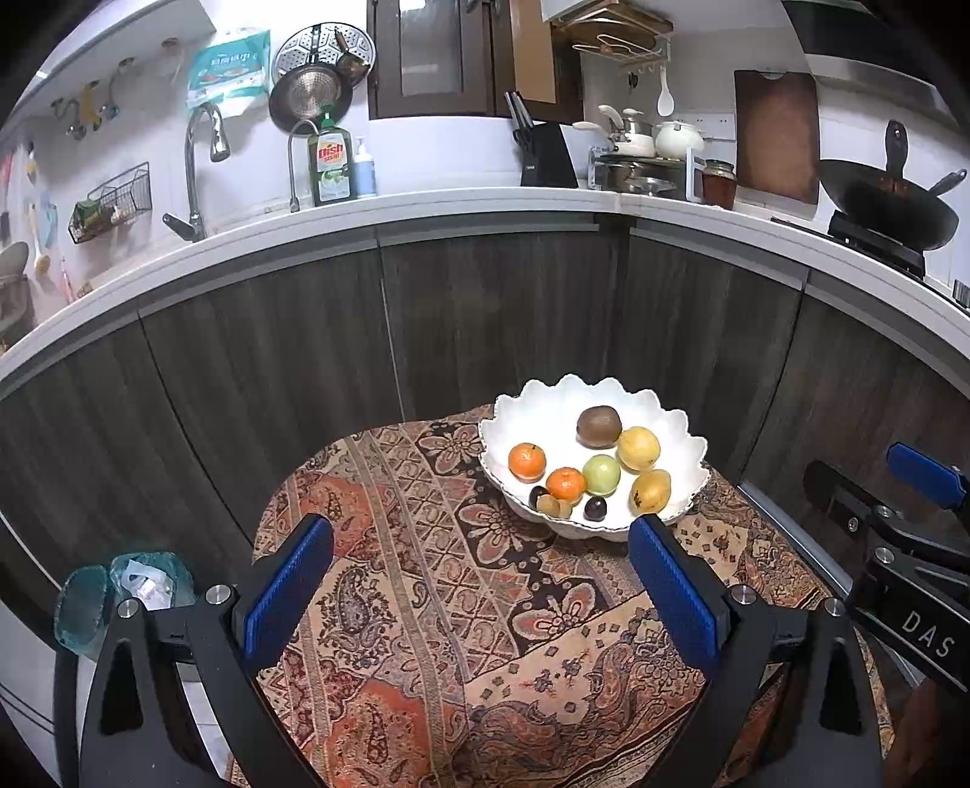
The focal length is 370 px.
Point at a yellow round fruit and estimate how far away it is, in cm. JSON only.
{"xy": [638, 447], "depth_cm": 42.9}
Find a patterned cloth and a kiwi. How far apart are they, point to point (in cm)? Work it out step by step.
Patterned cloth: at (462, 644), depth ≈ 28.8 cm
Kiwi: at (598, 425), depth ≈ 47.7 cm
Offset in the image plane ≈ 25.6 cm
Depth offset = 47.7 − 28.8 = 18.9 cm
Total distance = √(offset in the image plane² + depth offset²) = √(25.6² + 18.9²) = 31.8 cm
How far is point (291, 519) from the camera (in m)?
0.405
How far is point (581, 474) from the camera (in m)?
0.416
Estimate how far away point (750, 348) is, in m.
0.426
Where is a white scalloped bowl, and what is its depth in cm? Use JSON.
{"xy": [544, 414], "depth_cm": 52.3}
